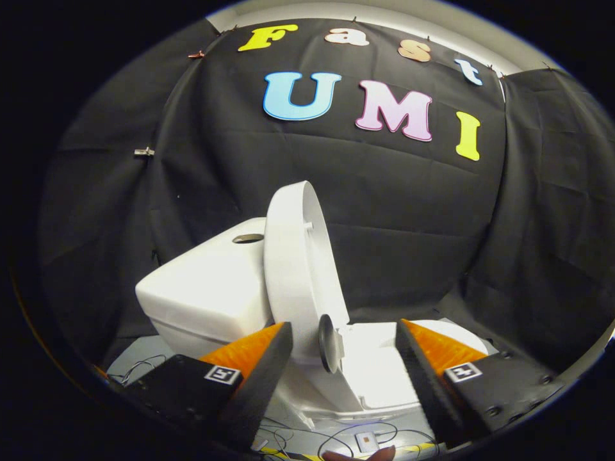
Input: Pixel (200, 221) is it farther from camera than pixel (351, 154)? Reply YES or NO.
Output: YES
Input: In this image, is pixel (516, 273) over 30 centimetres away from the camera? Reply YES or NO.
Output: YES
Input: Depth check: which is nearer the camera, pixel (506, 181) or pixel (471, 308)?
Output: pixel (506, 181)
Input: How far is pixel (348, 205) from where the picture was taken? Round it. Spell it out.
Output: eighty-two centimetres
